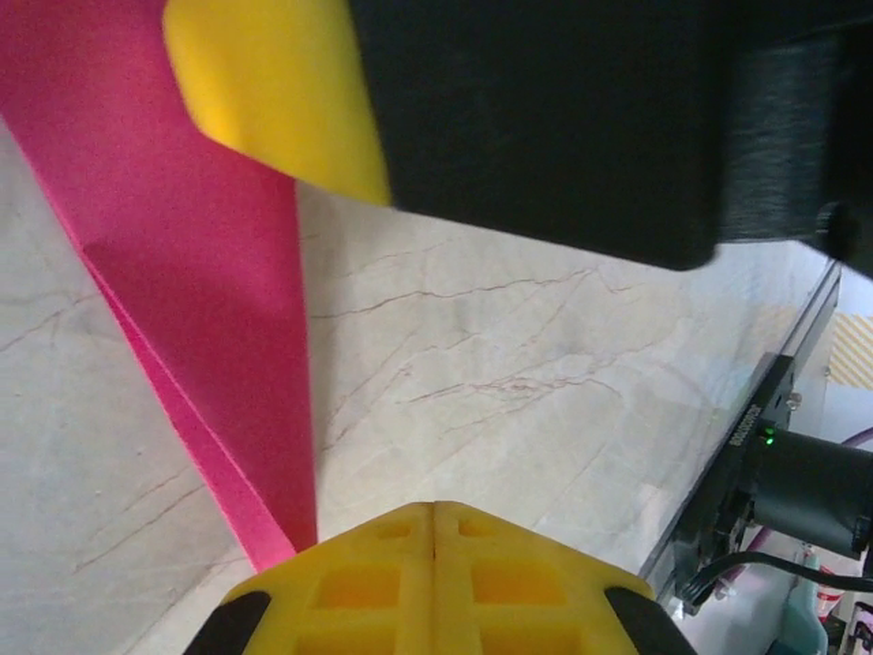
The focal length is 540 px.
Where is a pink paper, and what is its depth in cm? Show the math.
Position in the image: (180, 225)
Endpoints: (109, 299), (294, 197)
Span in pixels = √((294 - 109)² + (299 - 197)²) = 211 px
Physical span ≈ 3.2 cm
Distance from the camera = focal length × physical span / span in pixels = 540 × 3.2 / 211 = 8.2 cm
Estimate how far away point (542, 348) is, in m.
0.156
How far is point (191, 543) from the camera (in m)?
0.088
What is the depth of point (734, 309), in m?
0.294
